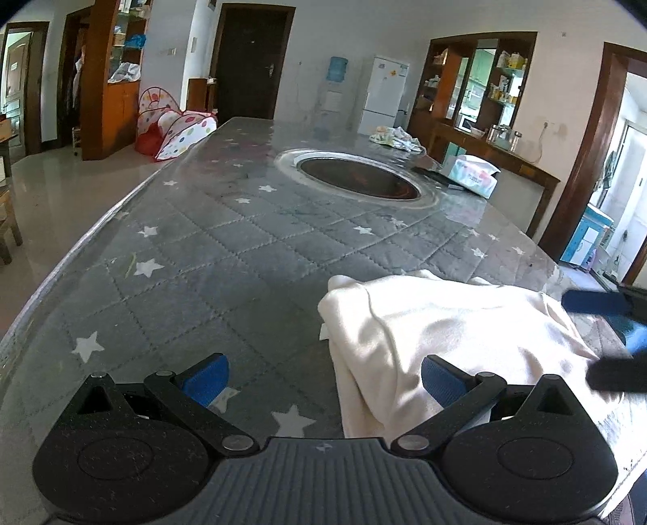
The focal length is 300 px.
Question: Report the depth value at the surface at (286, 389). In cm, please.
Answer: 16.1 cm.

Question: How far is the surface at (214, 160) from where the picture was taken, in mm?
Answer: 472 mm.

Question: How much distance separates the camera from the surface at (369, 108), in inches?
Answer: 139.3 in.

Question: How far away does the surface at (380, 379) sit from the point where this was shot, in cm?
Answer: 15.2 cm.

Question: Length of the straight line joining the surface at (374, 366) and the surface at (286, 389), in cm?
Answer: 5.1 cm.

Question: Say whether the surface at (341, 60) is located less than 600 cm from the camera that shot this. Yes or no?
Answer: Yes.

